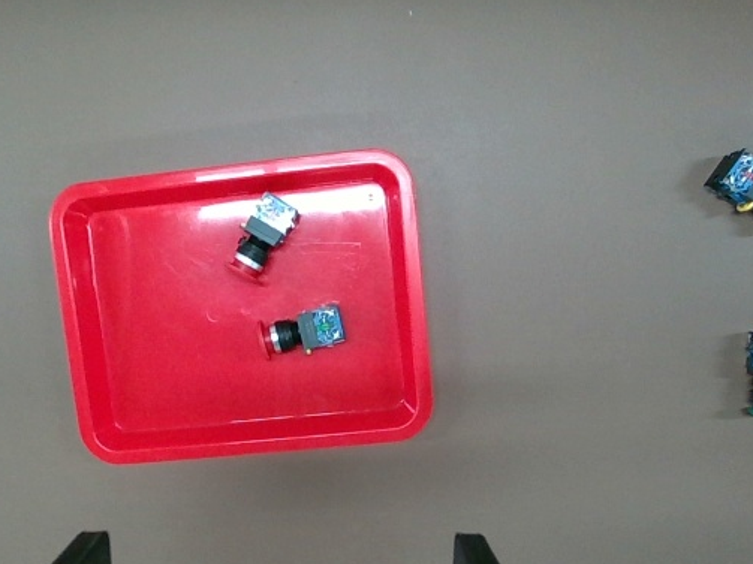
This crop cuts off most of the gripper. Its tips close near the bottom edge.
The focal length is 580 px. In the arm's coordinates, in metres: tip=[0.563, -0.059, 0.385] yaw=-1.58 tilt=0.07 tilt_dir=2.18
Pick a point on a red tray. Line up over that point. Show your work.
Red tray: at (174, 379)
Where the gripper would land: (333, 343)
Gap right in the picture ≈ -0.156 m
Gap up in the picture ≈ -0.037 m
Picture right, in the arm's axes = (cos(yaw), sin(yaw)) = (cos(-1.58), sin(-1.58)) = (-0.009, -1.000)
Picture up, in the arm's axes = (-sin(yaw), cos(yaw)) = (1.000, -0.009)
Move = gap right × picture right + gap up × picture up = -0.156 × (-0.009, -1.000) + (-0.037) × (1.000, -0.009) = (-0.036, 0.156) m
Target = tip + move = (0.563, -0.059) + (-0.036, 0.156) = (0.527, 0.097) m
Length of the move = √((-0.036)² + 0.156²) = 0.160 m
Lined up already (within 0.02 m)? 0.160 ≥ 0.02, so no
